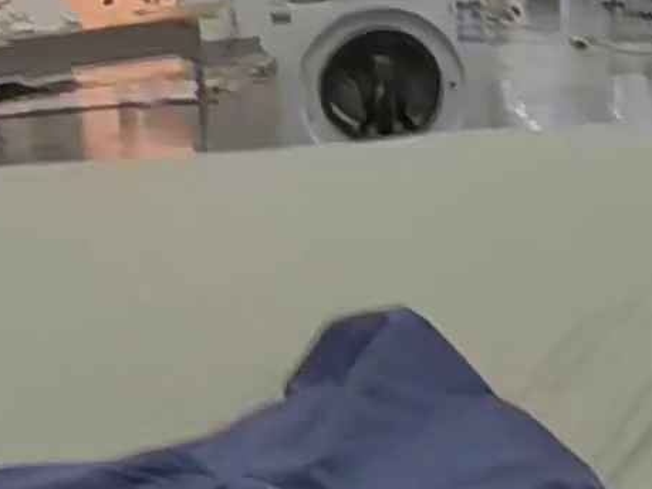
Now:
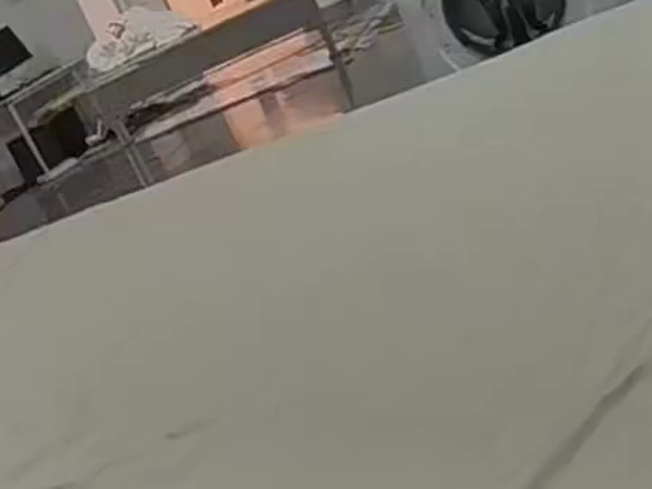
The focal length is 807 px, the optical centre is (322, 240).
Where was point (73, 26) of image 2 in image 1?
out of view
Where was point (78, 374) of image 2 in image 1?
out of view
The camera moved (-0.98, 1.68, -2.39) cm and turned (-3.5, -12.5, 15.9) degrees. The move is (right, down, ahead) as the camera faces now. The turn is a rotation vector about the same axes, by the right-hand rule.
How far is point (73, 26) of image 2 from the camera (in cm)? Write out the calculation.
In image 1: out of view, so can't triangulate
Depth by eye ≈ 695.8 cm
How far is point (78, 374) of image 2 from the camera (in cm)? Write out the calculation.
In image 1: out of view, so can't triangulate
Depth by eye ≈ 76.0 cm
